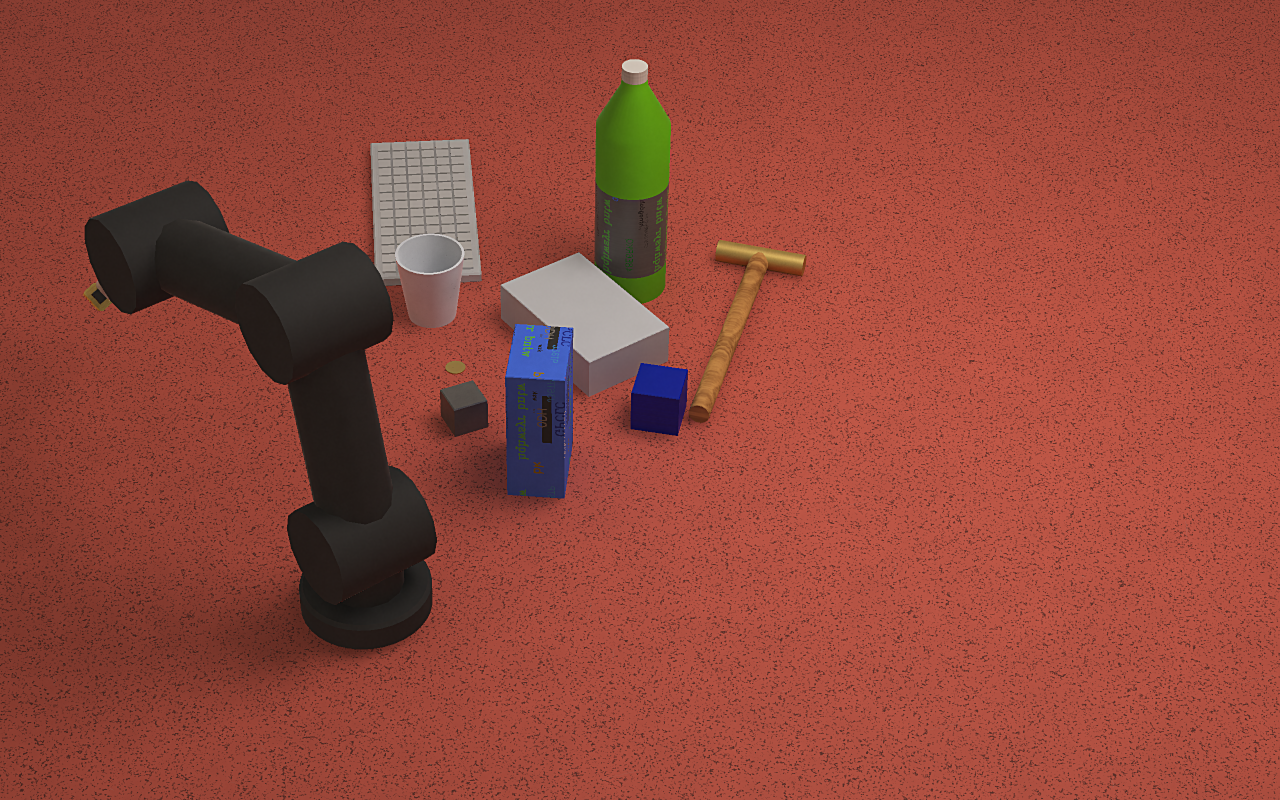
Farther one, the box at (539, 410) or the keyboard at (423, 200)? Given the box at (539, 410) and the keyboard at (423, 200), the farther one from the lens is the keyboard.
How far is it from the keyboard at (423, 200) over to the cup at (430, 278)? The distance from the keyboard at (423, 200) to the cup at (430, 278) is 0.9 feet.
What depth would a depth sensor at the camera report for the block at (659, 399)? The distance between the camera and the block at (659, 399) comes out to 8.6 feet.
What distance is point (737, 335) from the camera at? The camera sees point (737, 335) at a depth of 9.1 feet.
